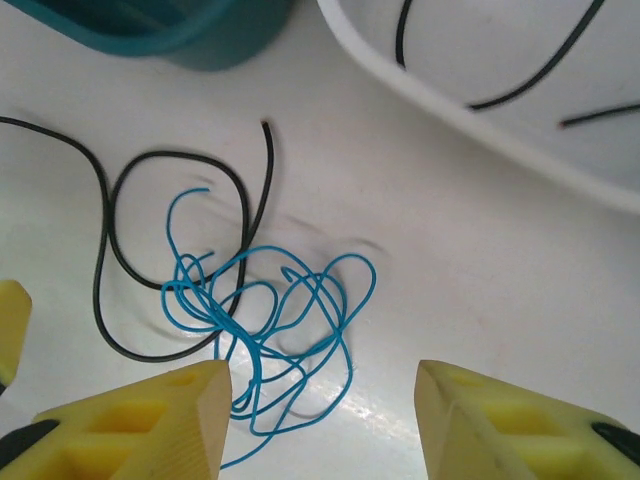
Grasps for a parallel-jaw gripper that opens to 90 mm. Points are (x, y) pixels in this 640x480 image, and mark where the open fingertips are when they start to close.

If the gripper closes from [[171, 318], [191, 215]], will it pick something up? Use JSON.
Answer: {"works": false, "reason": "blocked"}

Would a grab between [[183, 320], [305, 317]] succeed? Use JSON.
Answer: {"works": false, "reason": "slips"}

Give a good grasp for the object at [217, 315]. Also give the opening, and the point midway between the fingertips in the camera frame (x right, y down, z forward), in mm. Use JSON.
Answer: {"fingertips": [[209, 365], [277, 268]], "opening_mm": 65, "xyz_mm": [-38, 39, 196]}

